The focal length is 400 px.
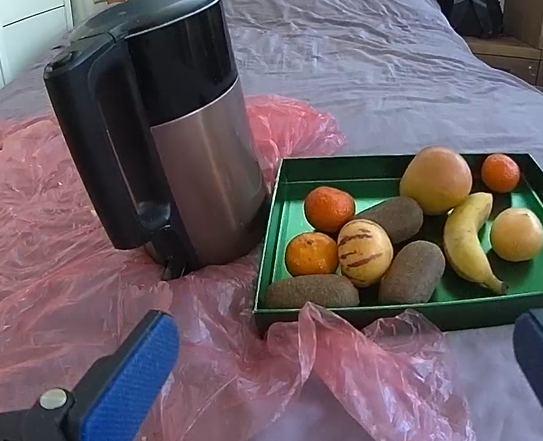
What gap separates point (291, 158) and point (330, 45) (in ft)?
2.032

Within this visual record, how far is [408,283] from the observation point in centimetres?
28.5

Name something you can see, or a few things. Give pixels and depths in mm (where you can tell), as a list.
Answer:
- pale orange fruit [517,235]: 303 mm
- pink plastic sheet [0,266]
- large yellow-pink fruit [435,178]: 352 mm
- striped melon-like fruit [363,252]: 300 mm
- banana [464,237]: 315 mm

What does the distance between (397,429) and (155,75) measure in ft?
0.891

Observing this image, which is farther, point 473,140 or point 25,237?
point 473,140

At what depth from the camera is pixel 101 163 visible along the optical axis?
0.797 feet

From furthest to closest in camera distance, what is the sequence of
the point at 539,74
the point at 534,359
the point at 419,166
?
the point at 539,74
the point at 419,166
the point at 534,359

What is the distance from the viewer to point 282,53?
92.1cm

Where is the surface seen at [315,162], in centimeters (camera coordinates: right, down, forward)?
(4.9, -6.5, 44.8)

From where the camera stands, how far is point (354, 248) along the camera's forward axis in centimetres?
30.2

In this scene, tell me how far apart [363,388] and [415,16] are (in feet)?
4.577

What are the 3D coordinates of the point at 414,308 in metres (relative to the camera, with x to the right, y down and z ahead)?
(0.099, 0.063, 0.264)

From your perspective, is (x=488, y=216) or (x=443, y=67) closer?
(x=488, y=216)

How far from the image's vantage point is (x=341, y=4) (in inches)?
50.27

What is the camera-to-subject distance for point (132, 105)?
26.7 centimetres

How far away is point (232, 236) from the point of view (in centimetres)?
37.5

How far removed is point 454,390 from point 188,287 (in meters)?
0.213

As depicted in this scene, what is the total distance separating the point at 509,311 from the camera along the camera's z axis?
0.256 m
